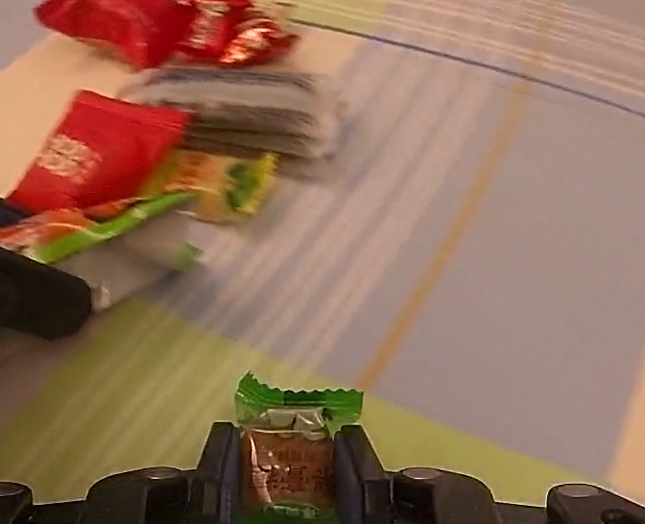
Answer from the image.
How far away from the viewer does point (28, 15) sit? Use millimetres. 347
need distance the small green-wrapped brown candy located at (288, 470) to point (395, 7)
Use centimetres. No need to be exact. 27
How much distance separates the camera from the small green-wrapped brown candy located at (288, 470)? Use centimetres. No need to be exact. 14
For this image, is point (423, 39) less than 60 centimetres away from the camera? yes
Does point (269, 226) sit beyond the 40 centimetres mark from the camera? no
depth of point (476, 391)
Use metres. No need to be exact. 0.19
